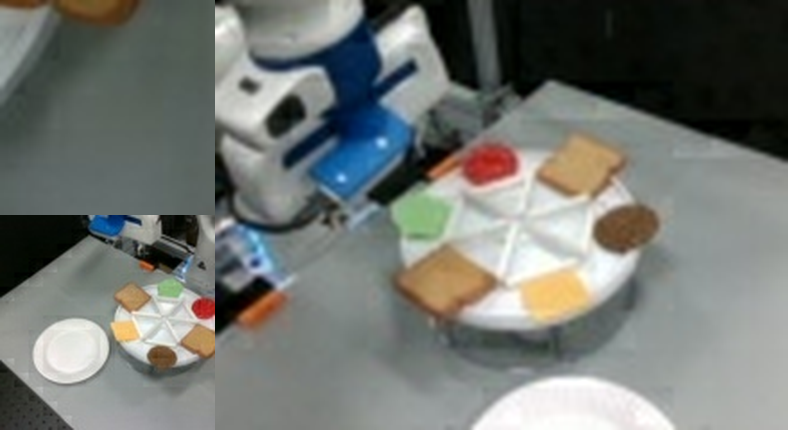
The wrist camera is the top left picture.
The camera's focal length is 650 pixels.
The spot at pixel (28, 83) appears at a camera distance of 33.1cm.
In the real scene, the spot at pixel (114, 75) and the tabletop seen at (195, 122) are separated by 4.8cm, point to point.
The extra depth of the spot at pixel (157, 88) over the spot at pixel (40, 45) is 9.8cm.
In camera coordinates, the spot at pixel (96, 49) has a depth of 32.0cm.
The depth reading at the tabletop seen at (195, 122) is 32.8cm.
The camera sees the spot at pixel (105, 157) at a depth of 34.1cm.
